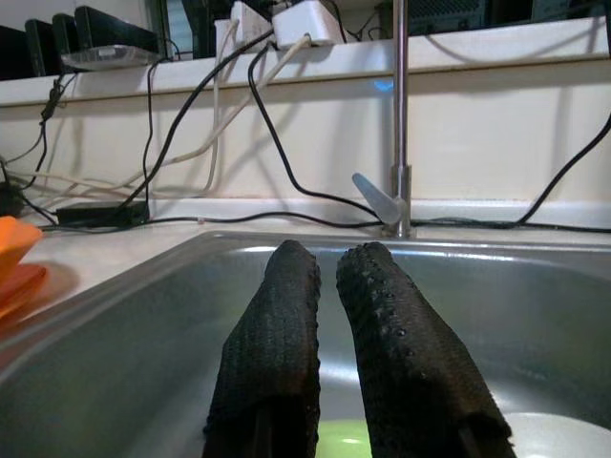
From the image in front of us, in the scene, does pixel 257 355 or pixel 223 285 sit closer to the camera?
pixel 257 355

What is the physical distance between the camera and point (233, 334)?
2.67 inches

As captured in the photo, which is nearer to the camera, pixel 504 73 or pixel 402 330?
pixel 402 330

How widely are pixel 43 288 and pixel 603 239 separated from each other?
1.920 ft

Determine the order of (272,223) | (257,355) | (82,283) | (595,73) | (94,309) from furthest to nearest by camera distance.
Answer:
(272,223) > (595,73) > (82,283) > (94,309) > (257,355)

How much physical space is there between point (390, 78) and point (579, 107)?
0.712 feet

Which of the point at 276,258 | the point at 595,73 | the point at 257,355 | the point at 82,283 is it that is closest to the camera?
the point at 257,355

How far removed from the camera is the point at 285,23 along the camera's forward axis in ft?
1.50

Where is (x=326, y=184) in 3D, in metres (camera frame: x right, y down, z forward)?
(0.030, -0.055, 0.546)

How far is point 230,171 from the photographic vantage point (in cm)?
58.4

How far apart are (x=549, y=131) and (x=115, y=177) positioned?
0.64 metres

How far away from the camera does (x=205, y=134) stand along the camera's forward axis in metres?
0.57

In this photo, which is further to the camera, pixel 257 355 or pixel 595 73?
pixel 595 73

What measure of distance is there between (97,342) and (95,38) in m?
0.55

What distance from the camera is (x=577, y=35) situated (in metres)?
0.40

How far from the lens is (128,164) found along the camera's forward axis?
0.62 m

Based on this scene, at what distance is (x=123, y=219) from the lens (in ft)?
1.92

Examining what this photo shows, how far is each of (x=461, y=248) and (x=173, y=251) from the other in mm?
335

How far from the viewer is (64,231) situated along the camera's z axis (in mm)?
575

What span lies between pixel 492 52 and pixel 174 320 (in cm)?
45.4

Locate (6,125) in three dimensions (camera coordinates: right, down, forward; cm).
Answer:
(-54.2, -17.6, 68.7)

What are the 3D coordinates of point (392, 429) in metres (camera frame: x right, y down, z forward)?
(0.015, 0.035, 0.063)

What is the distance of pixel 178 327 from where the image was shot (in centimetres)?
41.0
